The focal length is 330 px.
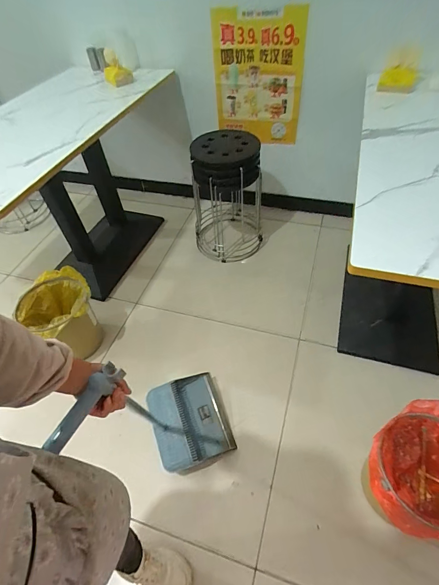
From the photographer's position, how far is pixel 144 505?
1.000 m

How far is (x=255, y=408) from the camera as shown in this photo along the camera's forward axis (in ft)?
4.050

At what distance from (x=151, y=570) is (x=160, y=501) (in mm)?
173

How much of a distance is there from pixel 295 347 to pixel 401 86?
1049 mm

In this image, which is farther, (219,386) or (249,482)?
(219,386)

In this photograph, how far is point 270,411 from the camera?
122.4cm

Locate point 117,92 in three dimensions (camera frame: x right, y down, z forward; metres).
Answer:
(-0.439, -0.864, 1.401)

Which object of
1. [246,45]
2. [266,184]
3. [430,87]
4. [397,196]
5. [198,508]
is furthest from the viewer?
[266,184]

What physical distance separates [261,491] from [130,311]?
91.2 centimetres

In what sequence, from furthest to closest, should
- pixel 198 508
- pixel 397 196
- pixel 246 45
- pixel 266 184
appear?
pixel 266 184, pixel 246 45, pixel 198 508, pixel 397 196

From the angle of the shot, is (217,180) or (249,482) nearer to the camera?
(249,482)

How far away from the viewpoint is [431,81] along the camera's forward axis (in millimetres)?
1149

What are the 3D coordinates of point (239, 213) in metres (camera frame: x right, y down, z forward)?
(0.111, -0.440, 1.812)

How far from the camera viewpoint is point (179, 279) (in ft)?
5.295

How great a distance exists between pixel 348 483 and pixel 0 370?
3.532 feet

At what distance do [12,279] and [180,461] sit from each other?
4.186ft

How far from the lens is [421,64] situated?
3.513ft

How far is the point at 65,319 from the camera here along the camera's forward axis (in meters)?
1.191

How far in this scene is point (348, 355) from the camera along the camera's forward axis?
1295mm

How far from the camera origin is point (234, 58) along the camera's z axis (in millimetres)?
1459

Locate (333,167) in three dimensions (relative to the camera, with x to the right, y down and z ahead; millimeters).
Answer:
(577, -634, 1644)

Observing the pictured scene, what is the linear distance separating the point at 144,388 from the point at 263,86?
140.5cm

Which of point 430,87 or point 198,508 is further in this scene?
point 430,87
